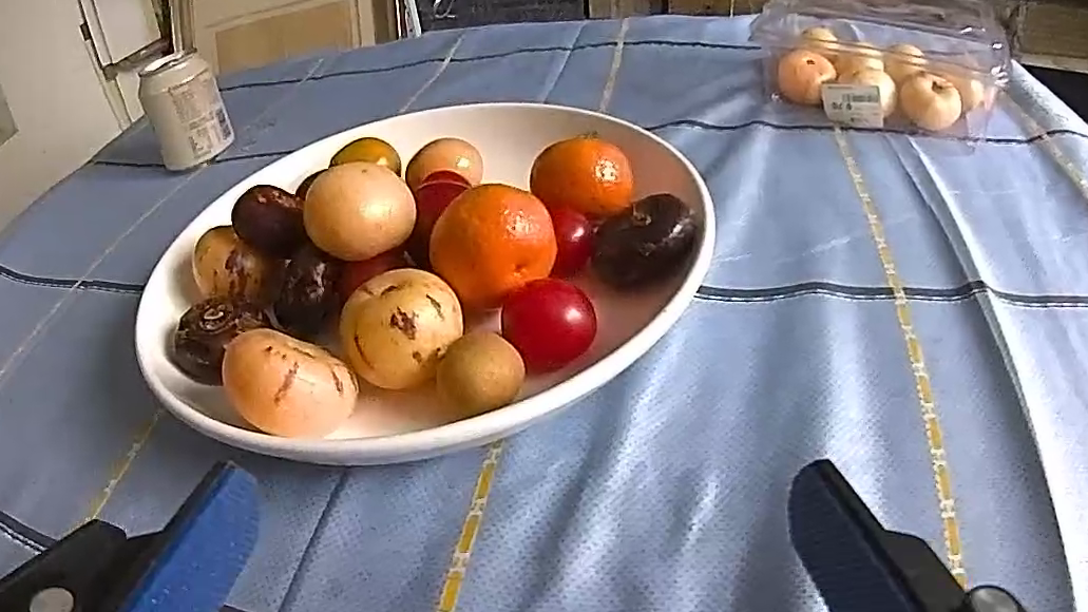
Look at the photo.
I need the width of the wrinkled dark fruit at (651, 237). -> 3.0 centimeters
Distance between the wrinkled dark fruit at (651, 237) and the small can at (176, 90) please -> 39.1 centimeters
The length of the wrinkled dark fruit at (651, 237) is what? -> 4.4 centimeters
In this picture, how far from the camera is the small can? -> 43.0 centimeters
